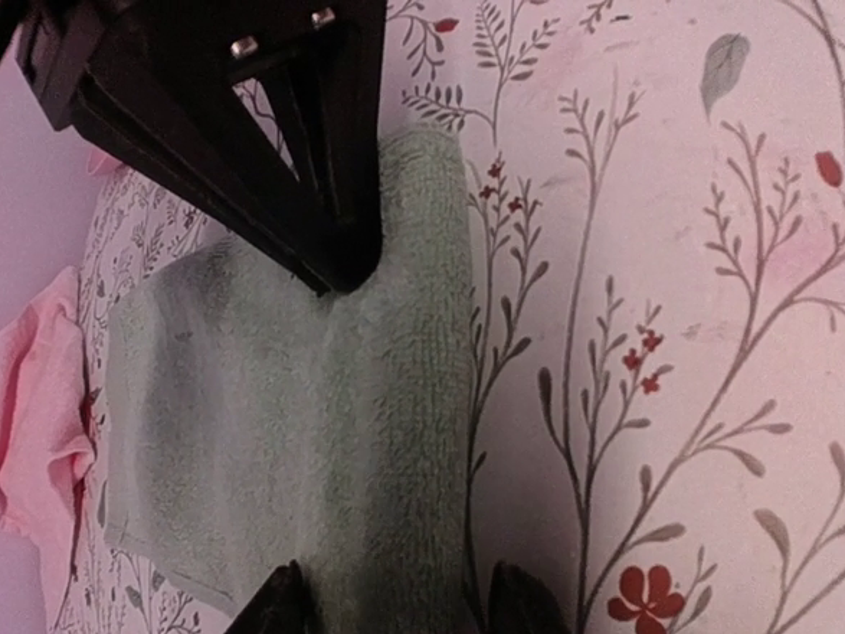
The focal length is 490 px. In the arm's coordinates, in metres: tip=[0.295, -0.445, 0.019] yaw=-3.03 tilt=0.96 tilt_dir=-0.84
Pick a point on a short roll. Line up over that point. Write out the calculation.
Short roll: at (416, 362)
Going straight down, the gripper lands at: (403, 586)
Gap right in the picture ≈ 0.002 m
Gap up in the picture ≈ 0.049 m
Picture right, in the arm's axes = (cos(yaw), sin(yaw)) = (cos(-3.03), sin(-3.03)) = (-0.994, -0.111)
Picture up, in the arm's axes = (-sin(yaw), cos(yaw)) = (0.111, -0.994)
Move = gap right * picture right + gap up * picture up = 0.002 * (-0.994, -0.111) + 0.049 * (0.111, -0.994) = (0.003, -0.049) m
Goal = tip + move = (0.295, -0.445) + (0.003, -0.049) = (0.298, -0.494) m
Distance to move = sqrt(0.003^2 + (-0.049)^2) = 0.049 m
Lined up to begin with (within 0.02 m)? 0.049 >= 0.02, so no
